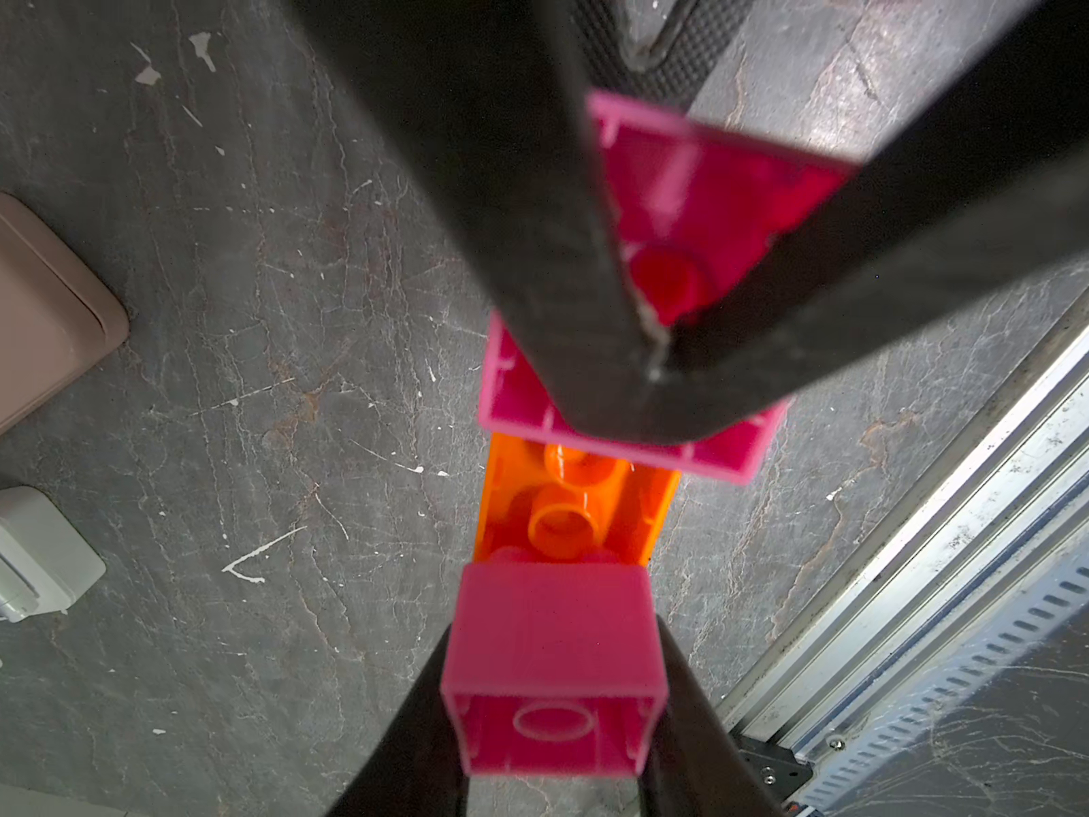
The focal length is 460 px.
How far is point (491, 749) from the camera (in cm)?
6.9
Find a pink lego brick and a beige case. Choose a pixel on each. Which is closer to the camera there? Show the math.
Pink lego brick: pixel (553, 673), depth ≈ 6.3 cm
Beige case: pixel (13, 318), depth ≈ 17.7 cm
Comparison: 6.3 < 17.7
Closer to the camera: pink lego brick
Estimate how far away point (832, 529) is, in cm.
24.4
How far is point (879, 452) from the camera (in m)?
0.222
